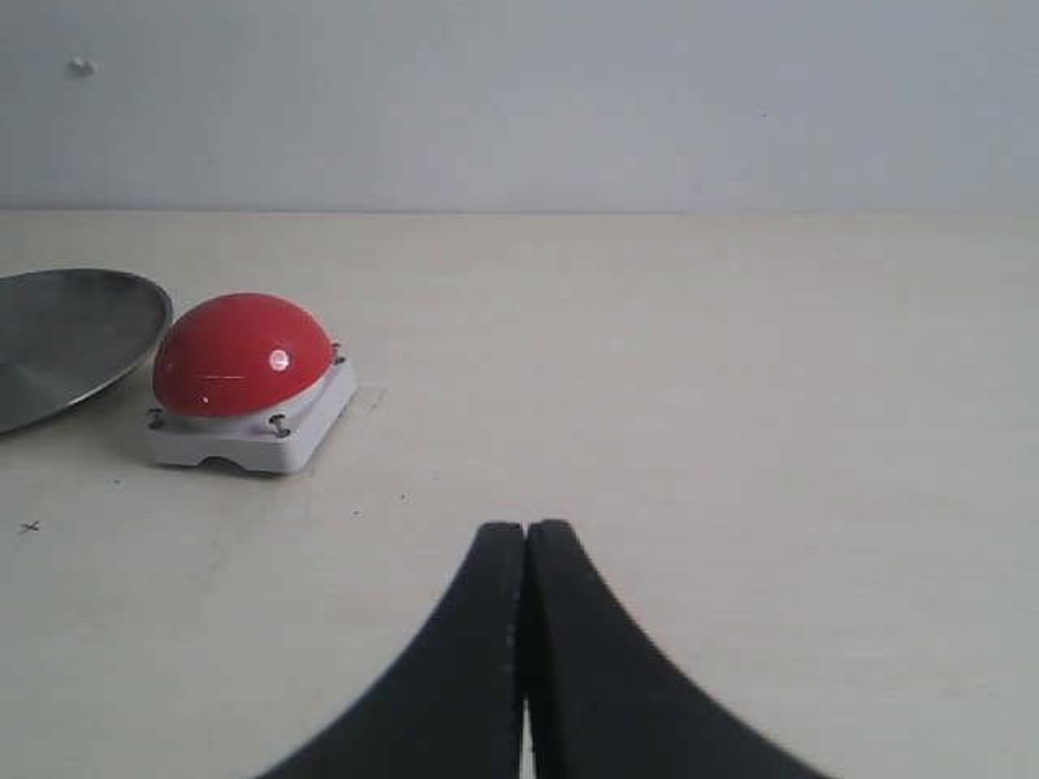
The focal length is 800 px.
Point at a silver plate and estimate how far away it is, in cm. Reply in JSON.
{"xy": [77, 328], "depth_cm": 54.8}
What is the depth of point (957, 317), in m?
0.520
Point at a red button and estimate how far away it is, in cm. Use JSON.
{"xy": [244, 352], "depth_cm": 39.8}
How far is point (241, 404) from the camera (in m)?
0.392
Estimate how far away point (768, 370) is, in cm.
47.6
